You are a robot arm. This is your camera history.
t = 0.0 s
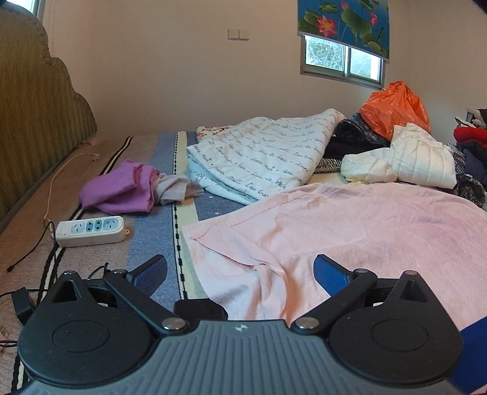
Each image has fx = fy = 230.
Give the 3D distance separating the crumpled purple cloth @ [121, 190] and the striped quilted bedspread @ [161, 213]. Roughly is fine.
12 centimeters
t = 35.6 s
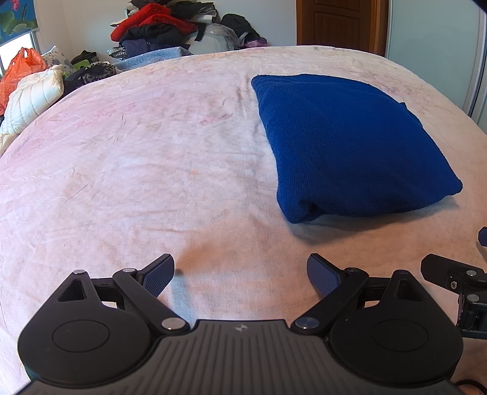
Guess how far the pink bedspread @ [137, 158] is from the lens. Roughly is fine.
26 centimeters
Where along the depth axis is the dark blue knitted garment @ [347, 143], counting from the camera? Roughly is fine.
20 centimeters
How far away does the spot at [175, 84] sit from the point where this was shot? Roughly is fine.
43 centimeters
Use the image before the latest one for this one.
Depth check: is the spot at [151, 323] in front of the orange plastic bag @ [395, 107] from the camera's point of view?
yes
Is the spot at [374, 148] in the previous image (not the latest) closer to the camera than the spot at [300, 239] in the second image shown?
no
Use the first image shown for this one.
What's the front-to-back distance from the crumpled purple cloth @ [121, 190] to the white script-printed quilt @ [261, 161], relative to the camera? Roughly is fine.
20 centimeters
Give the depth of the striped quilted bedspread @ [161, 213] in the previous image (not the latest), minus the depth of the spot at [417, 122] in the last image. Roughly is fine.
35 centimeters
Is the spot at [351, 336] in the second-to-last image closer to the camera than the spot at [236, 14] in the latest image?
yes
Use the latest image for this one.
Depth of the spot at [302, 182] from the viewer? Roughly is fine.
16 centimeters
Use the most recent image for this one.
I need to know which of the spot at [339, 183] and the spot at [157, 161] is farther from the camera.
the spot at [157, 161]
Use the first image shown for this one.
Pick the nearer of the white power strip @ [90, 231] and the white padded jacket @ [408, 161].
the white power strip
